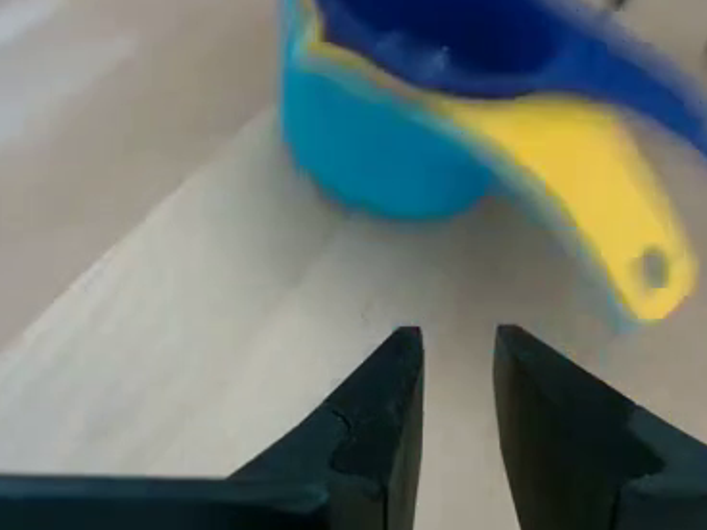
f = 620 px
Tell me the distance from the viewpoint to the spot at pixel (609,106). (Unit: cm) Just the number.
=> 17
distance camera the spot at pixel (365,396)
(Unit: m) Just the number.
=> 0.08
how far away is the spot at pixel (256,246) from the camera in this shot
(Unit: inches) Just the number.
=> 7
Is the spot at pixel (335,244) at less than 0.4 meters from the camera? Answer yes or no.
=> yes
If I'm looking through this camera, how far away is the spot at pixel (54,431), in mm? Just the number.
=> 148
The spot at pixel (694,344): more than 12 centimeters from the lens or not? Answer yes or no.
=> yes
